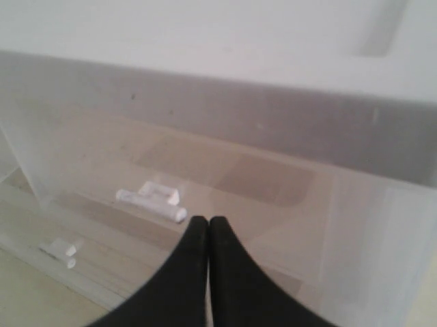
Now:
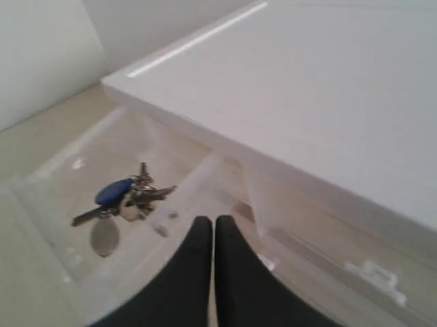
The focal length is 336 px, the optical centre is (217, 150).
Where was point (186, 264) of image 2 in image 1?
on the gripper
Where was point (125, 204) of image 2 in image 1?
out of view
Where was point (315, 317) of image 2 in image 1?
on the gripper
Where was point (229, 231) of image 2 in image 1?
on the gripper
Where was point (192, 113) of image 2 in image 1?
out of view
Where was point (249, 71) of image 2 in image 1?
out of view
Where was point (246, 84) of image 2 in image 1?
out of view
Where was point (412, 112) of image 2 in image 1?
out of view
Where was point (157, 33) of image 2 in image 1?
out of view
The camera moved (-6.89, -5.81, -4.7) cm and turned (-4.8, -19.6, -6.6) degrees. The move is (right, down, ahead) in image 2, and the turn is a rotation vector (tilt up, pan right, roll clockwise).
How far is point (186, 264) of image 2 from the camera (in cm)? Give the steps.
In image 1: it moves with the camera, so can't triangulate
Depth by eye ≈ 8.3 cm
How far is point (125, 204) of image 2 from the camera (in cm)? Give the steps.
In image 1: out of view, so can't triangulate
Depth by eye ≈ 29.5 cm
